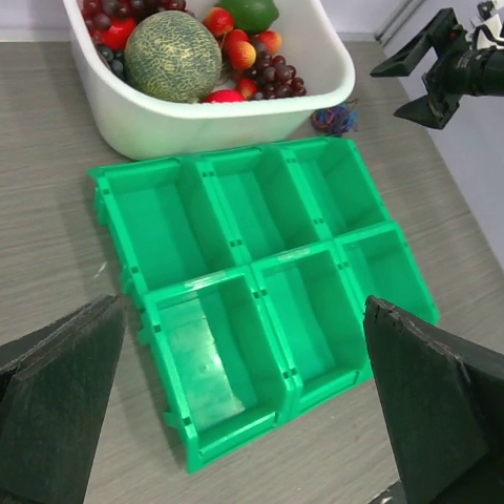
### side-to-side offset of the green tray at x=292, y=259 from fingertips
51 mm to the right

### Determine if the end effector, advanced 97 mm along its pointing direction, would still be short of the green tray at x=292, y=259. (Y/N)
Y

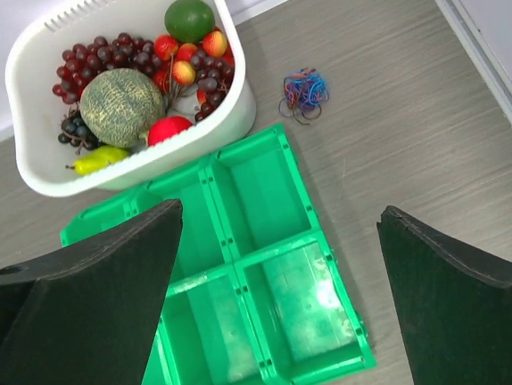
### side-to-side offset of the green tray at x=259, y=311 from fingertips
29 mm to the left

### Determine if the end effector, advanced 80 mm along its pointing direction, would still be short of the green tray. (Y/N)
N

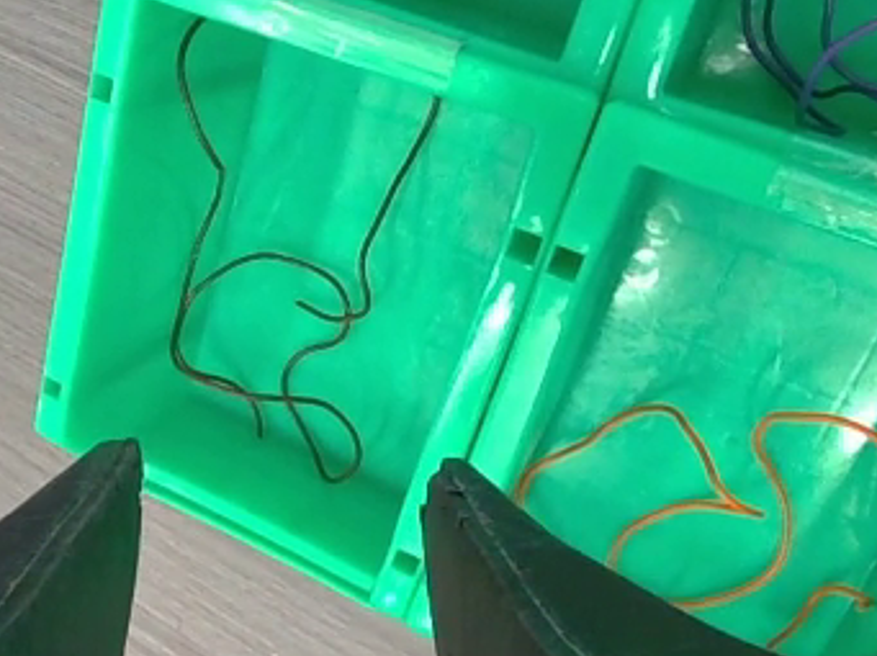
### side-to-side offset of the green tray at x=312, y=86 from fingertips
7 mm to the right

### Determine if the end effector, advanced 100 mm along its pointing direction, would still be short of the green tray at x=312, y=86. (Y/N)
Y

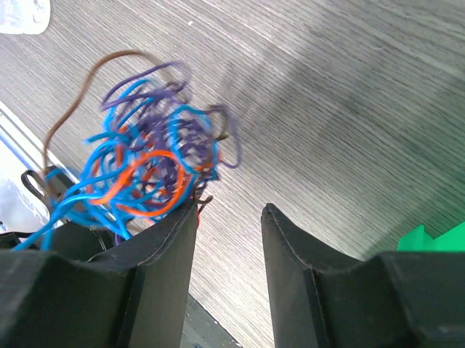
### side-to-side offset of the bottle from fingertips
171 mm to the left

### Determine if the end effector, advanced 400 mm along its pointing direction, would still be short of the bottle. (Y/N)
N

